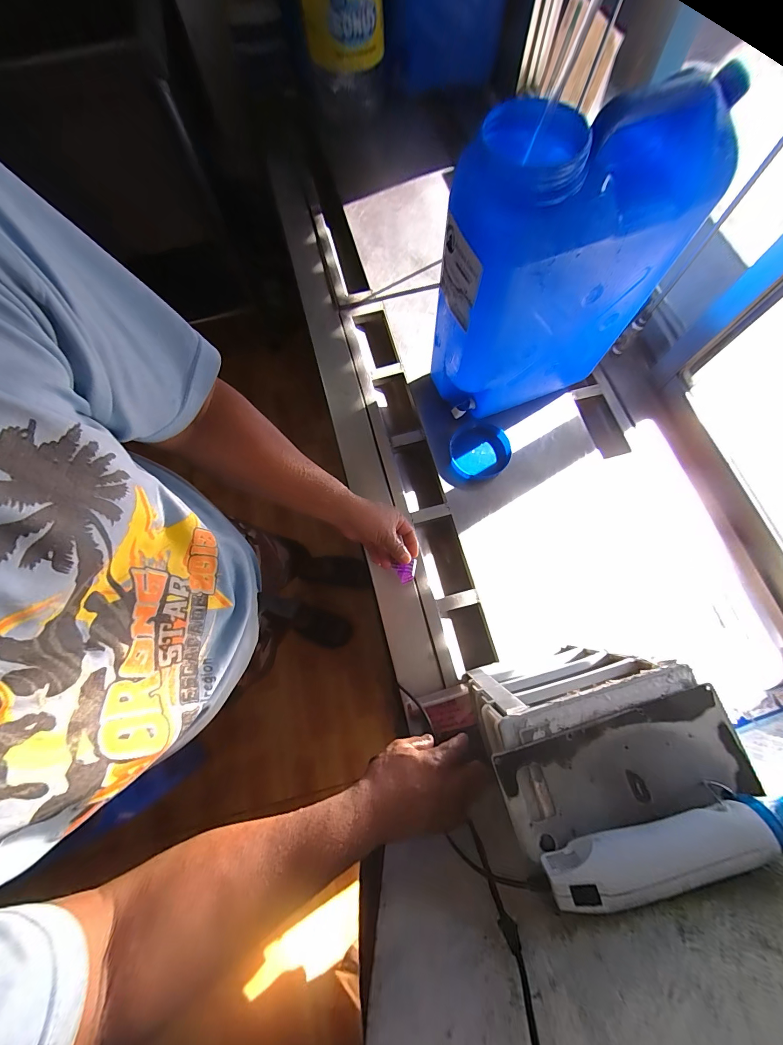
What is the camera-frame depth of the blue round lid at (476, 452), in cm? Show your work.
Edges: (448, 451), (511, 451)
Actual span across the line of sight ≈ 13.1 cm
Span in the image = 511 - 448 = 63 px
Focal length ≈ 350 px
Distance = focal length × actual span / span in the image = 350 × 13.1 / 63 = 72.8 cm
